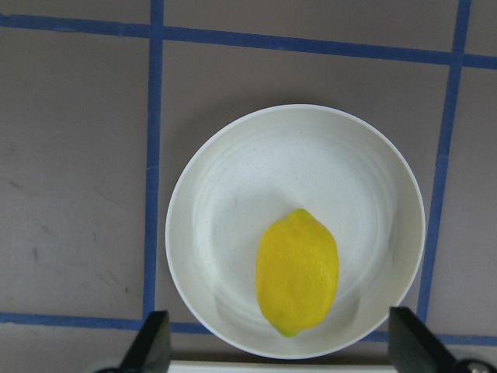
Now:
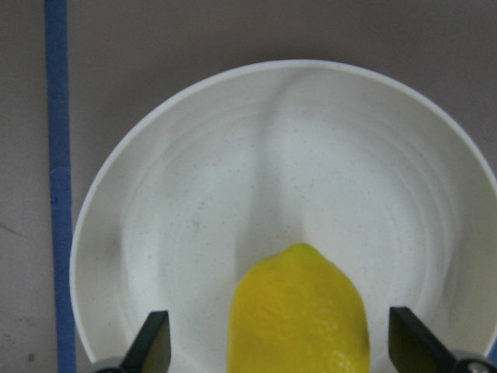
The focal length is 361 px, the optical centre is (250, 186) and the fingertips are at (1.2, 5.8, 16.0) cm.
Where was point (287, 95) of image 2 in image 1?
[291, 123]
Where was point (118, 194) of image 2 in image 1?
[192, 181]
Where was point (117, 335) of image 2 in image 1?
[187, 270]
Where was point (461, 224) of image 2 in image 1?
[397, 200]
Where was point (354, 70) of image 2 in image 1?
[330, 110]
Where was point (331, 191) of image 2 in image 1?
[318, 180]
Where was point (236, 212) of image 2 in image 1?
[260, 193]
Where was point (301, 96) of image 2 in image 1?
[299, 123]
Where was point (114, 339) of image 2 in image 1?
[186, 272]
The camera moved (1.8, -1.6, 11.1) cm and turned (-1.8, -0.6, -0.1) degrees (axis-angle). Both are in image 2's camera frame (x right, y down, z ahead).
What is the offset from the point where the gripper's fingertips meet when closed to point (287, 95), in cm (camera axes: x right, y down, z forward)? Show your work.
In image 1: (291, 123)
Lens distortion: small
Without the rotation = (291, 123) rotated by (1.8, 0.6, 0.1) degrees = (295, 111)
Parallax in y = 111 − 95 = 16 px
Pixels from centre = 111 − 186 = -75 px
Depth = (focal length × move down − pixels from centre × move ahead) / parallax = (361 × (-1.6) − (-75) × 11.1) / 16 = (-577.6 − (-832.5)) / 16 = 254.9 / 16 = 15.9 cm
Right of the camera = (x − centre x) × depth / focal length = (287 − 250) × 15.9 / 361 = 1.6 cm
Down from the camera = (y − centre y) × depth / focal length = (95 − 186) × 15.9 / 361 = -4.0 cm
Offset = (right, down, depth) − fingertips = (1.6, -4.0, 15.9) − (1.2, 5.8, 16.0) = (0.4, -9.8, -0.1) cm
Between the fingers? no
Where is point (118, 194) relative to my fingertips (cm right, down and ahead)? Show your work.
In image 1: (192, 181)
Lens distortion: small
Without the rotation = (192, 181) rotated by (1.8, 0.6, 0.1) degrees = (196, 170)
Parallax in x = 196 − 118 = 78 px
Pixels from centre = 196 − 250 = -54 px
Depth = (focal length × move right − pixels from centre × move ahead) / parallax = (361 × 1.8 − (-54) × 11.1) / 78 = (649.8 − (-599.4)) / 78 = 1249.2 / 78 = 16.0 cm
Right of the camera = (x − centre x) × depth / focal length = (118 − 250) × 16.0 / 361 = -5.9 cm
Down from the camera = (y − centre y) × depth / focal length = (194 − 186) × 16.0 / 361 = 0.4 cm
Offset = (right, down, depth) − fingertips = (-5.9, 0.4, 16.0) − (1.2, 5.8, 16.0) = (-7.1, -5.4, 0.0) cm
Between the fingers? no
